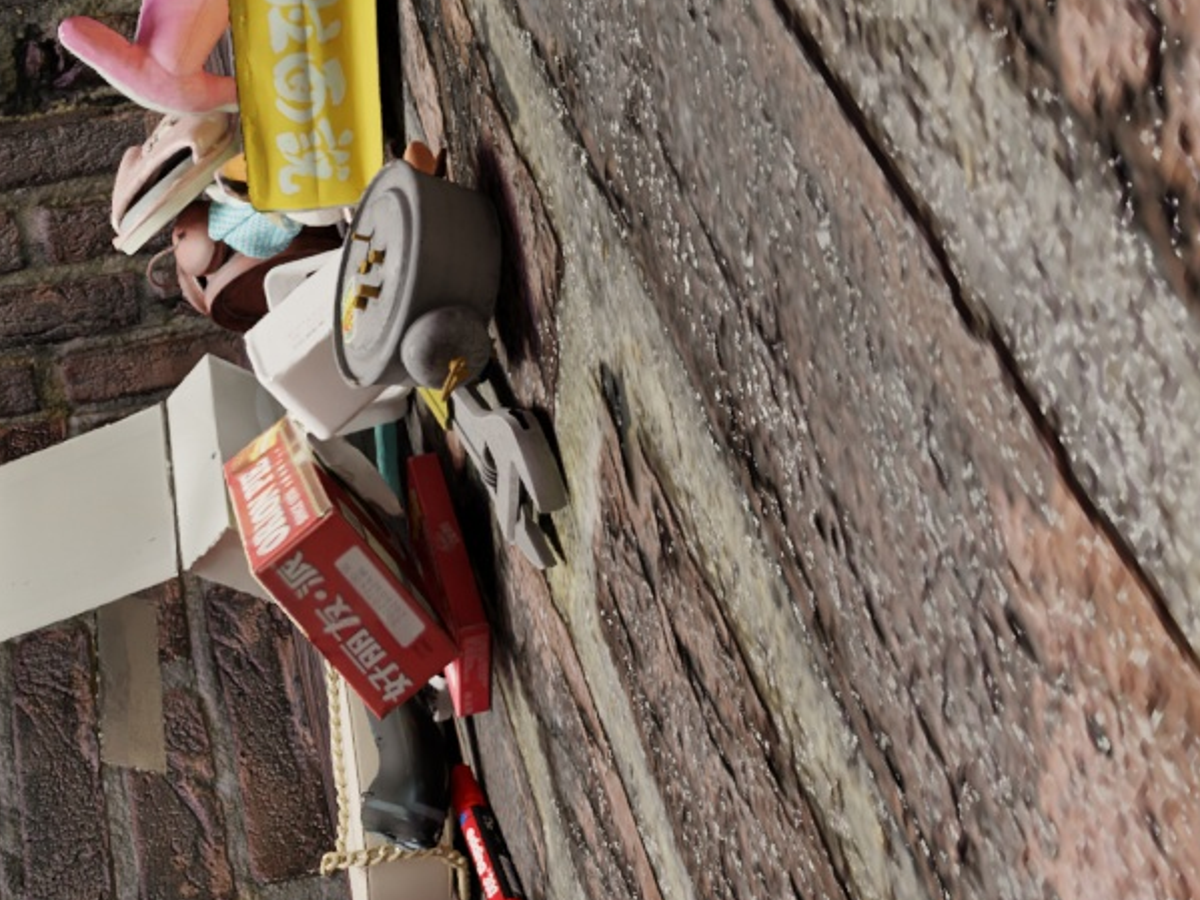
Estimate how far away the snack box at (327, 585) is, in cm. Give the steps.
Opposite edges: (235, 453), (426, 686)
Physical size ~ 17.6 cm
Size in pixels = sqrt((426 - 235)**2 + (686 - 453)**2) = 301 px
Focal length ~ 1840 px
Depth = focal length * physical size / size in pixels = 1840 * 17.6 / 301 = 107.6 cm
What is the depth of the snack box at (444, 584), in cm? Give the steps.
Opposite edges: (425, 452), (481, 713)
Physical size ~ 15.9 cm
Size in pixels = sqrt((481 - 425)**2 + (713 - 452)**2) = 267 px
Depth = focal length * physical size / size in pixels = 1840 * 15.9 / 267 = 109.6 cm
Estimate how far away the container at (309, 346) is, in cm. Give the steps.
Opposite edges: (277, 266), (359, 429)
Physical size ~ 12.2 cm
Size in pixels = sqrt((359 - 277)**2 + (429 - 266)**2) = 182 px
Depth = focal length * physical size / size in pixels = 1840 * 12.2 / 182 = 123.3 cm
